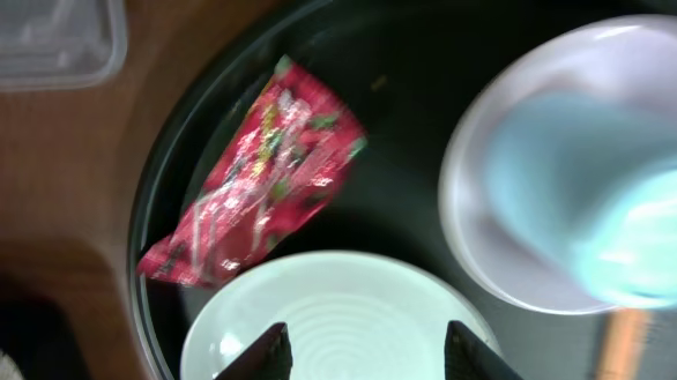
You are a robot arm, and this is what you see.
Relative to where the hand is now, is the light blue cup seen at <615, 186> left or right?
right
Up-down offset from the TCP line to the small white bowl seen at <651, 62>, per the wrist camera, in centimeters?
5.9 cm up
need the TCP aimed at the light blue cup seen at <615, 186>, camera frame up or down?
up
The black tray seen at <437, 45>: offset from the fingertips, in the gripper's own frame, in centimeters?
3.2 cm right, 6.4 cm up, 12.3 cm forward
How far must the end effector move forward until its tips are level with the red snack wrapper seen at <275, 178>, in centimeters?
approx. 10.4 cm
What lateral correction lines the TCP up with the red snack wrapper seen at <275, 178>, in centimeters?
4.7 cm left
